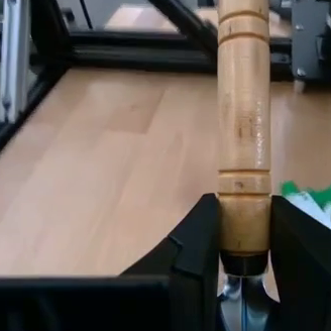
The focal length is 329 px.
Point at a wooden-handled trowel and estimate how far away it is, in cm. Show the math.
Position in the image: (242, 96)
Edge pixels: (219, 156), (270, 155)
Apparent size = √((270 − 219)² + (156 − 155)²) = 51 px
Physical size ≈ 1.6 cm
Distance = focal length × physical size ÷ apparent size = 329 × 1.6 ÷ 51 = 10.3 cm
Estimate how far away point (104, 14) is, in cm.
51.8
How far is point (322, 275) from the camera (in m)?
0.064
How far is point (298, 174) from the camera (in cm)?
29.5
